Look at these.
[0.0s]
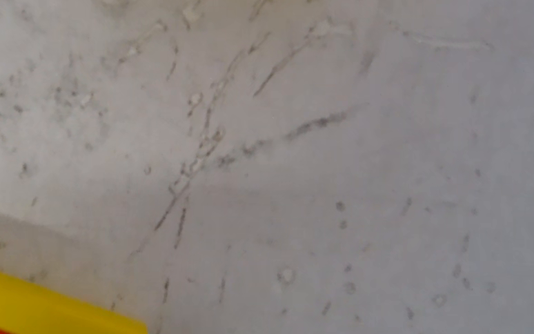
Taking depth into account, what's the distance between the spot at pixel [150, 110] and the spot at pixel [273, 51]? 0.030 m
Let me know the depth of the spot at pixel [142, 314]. 0.096 m
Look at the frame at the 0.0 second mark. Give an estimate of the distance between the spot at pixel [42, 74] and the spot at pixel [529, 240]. 0.114 m
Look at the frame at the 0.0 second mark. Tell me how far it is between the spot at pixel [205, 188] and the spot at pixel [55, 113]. 0.036 m
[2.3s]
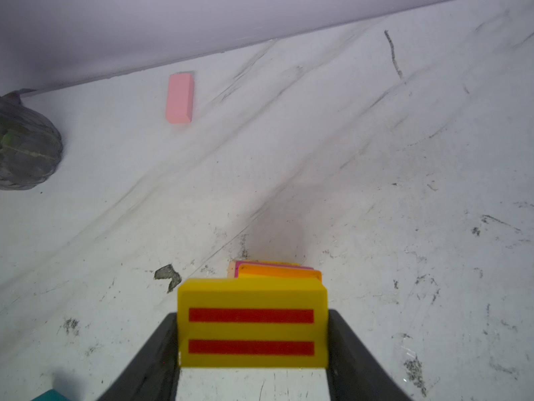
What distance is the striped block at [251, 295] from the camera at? 0.085 m
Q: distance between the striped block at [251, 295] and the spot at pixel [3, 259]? 0.373 m
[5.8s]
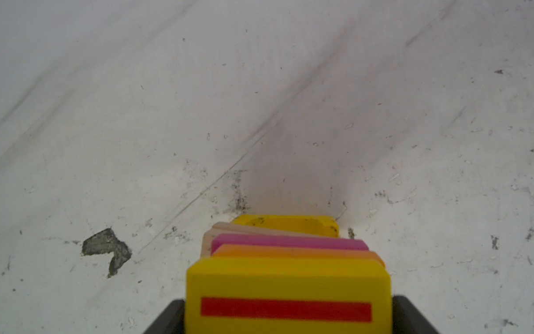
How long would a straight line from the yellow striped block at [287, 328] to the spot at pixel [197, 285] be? 0.027 m
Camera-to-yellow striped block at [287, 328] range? 0.084 m
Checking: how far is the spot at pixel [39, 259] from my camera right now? 0.206 m
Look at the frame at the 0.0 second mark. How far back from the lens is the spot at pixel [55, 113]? 0.094 m
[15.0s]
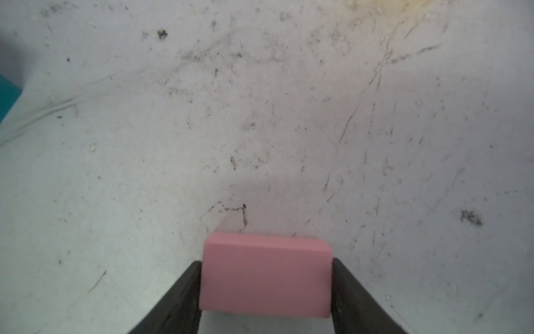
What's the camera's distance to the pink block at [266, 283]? 0.084 m
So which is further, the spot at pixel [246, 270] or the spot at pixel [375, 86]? The spot at pixel [375, 86]
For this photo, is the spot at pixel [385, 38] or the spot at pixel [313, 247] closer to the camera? The spot at pixel [313, 247]
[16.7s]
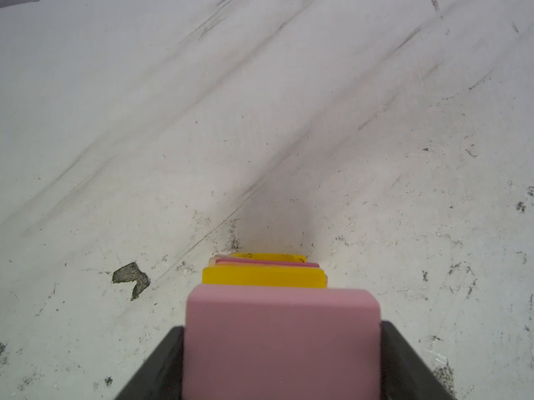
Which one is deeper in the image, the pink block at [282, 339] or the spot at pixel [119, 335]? The spot at pixel [119, 335]
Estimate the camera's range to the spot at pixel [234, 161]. 0.249 m
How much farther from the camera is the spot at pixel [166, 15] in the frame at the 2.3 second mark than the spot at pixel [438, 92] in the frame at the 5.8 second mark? 0.095 m
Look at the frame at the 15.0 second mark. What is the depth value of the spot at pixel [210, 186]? 0.104 m
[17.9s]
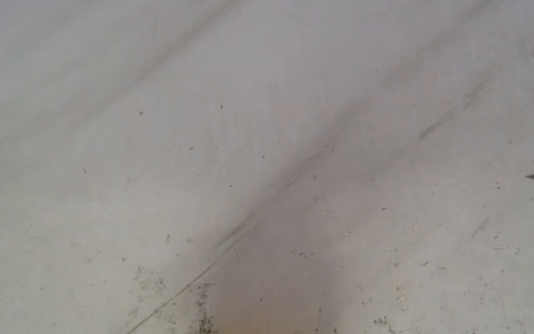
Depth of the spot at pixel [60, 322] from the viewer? 0.214 m
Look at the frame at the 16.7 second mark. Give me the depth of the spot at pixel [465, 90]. 0.237 m
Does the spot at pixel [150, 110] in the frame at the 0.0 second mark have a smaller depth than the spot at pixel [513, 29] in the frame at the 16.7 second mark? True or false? True
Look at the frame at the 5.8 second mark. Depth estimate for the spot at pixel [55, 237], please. 0.205 m
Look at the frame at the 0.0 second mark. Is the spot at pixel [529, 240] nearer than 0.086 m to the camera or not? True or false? False
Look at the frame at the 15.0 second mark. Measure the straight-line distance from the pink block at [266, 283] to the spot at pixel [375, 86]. 0.116 m
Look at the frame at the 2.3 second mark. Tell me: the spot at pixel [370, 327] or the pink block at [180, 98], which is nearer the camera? The spot at pixel [370, 327]
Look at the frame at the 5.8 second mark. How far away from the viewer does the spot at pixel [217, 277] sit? 0.087 m
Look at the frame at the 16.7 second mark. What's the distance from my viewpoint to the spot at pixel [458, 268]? 0.223 m
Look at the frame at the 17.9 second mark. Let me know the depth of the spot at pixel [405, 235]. 0.220 m
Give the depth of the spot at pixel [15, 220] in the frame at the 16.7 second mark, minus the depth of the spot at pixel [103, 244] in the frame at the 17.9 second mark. 0.040 m
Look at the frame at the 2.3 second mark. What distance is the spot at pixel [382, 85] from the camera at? 0.284 m
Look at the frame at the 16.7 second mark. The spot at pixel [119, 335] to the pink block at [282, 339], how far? 0.207 m
